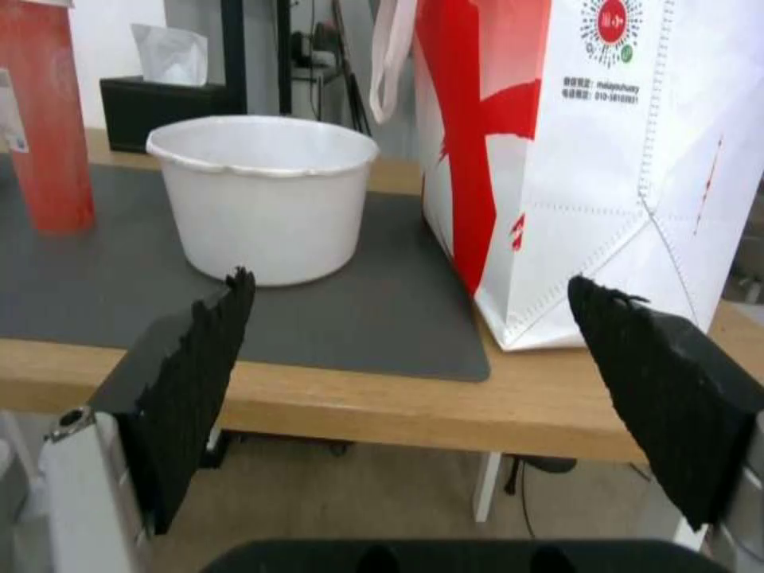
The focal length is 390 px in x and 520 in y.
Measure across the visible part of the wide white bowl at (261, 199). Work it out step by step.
True span ≈ 18.3 cm
Opposite edges: (166, 187), (361, 212)
Apparent span = √((361 - 166)² + (212 - 187)²) = 197 px
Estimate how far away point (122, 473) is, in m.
0.07
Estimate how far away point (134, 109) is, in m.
0.69
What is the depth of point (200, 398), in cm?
9.2
